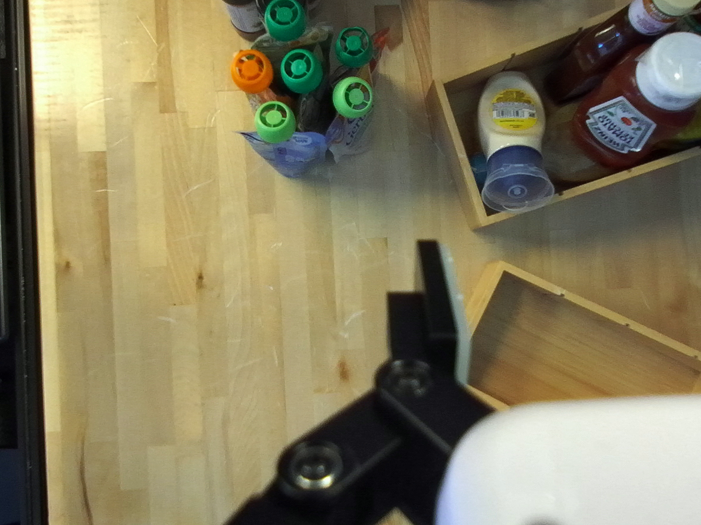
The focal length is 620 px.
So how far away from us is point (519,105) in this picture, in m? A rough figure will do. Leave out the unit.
0.57

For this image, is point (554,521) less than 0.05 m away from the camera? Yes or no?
no

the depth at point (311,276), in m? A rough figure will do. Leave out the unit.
0.64

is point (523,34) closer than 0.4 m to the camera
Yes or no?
no

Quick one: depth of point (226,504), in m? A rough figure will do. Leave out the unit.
0.64

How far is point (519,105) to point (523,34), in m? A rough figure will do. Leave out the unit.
0.11

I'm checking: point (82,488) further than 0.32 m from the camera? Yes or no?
yes

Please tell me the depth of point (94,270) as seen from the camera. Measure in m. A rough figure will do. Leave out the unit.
0.64

